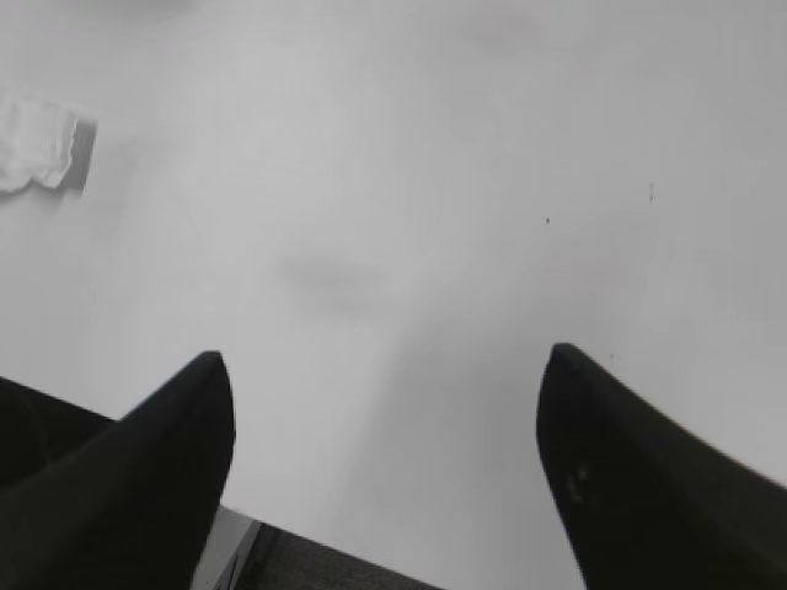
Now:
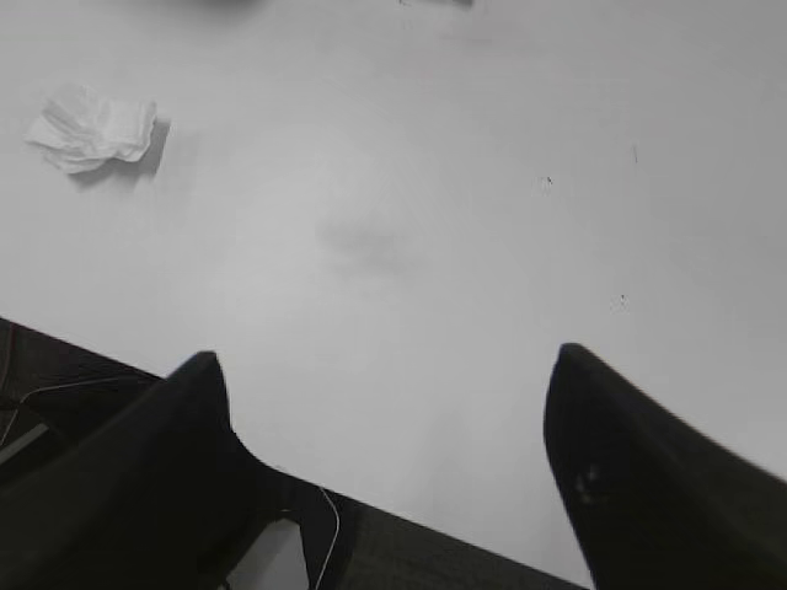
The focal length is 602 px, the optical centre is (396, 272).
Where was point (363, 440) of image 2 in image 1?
[323, 493]
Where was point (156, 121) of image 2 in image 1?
[79, 126]
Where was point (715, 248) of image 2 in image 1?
[717, 310]
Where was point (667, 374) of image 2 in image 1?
hidden
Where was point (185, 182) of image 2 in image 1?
[119, 204]
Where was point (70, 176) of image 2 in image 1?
out of view
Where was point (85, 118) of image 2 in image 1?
out of view
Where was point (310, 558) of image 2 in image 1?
hidden
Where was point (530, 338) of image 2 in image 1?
[504, 398]
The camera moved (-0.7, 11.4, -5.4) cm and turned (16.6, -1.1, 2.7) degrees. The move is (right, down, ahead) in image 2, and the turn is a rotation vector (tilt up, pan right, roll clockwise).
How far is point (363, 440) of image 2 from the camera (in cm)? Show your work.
In image 1: (323, 493)
Lens distortion: small
Without the rotation = (323, 493) rotated by (-16.6, 1.1, -2.7) degrees = (340, 725)
Parallax in y = 725 - 440 = 285 px
Pixels from centre = 725 - 272 = 453 px
Depth = (focal length × move down - pixels from centre × move ahead) / parallax = (602 × 11.4 - 453 × (-5.4)) / 285 = (6862.8 - (-2446.2)) / 285 = 9309 / 285 = 32.7 cm
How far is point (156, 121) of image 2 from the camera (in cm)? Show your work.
In image 1: (79, 126)
Lens distortion: small
Without the rotation = (79, 126) rotated by (-16.6, 1.1, -2.7) degrees = (99, 318)
Parallax in y = 318 - 121 = 197 px
Pixels from centre = 318 - 272 = 46 px
Depth = (focal length × move down - pixels from centre × move ahead) / parallax = (602 × 11.4 - 46 × (-5.4)) / 197 = (6862.8 - (-248.4)) / 197 = 7111.2 / 197 = 36.1 cm
